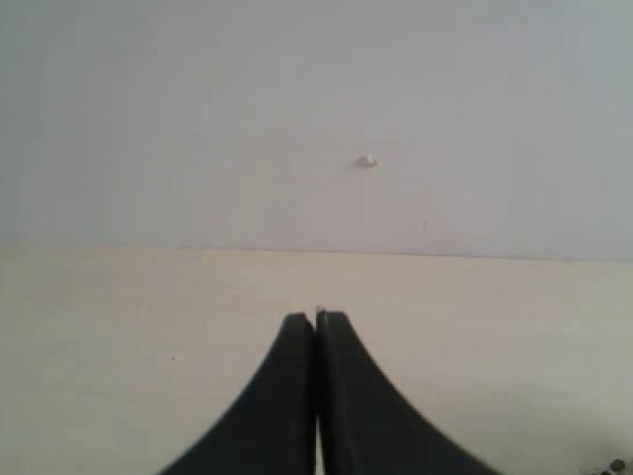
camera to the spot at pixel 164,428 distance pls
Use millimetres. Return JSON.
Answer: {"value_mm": 420}
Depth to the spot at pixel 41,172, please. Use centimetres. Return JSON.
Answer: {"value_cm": 65.3}
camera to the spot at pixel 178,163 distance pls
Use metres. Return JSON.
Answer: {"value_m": 0.657}
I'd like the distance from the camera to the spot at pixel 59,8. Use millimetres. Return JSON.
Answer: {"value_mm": 573}
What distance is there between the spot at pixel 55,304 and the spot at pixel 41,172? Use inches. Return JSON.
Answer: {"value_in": 7.1}
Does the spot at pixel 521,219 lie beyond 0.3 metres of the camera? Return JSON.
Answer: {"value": true}
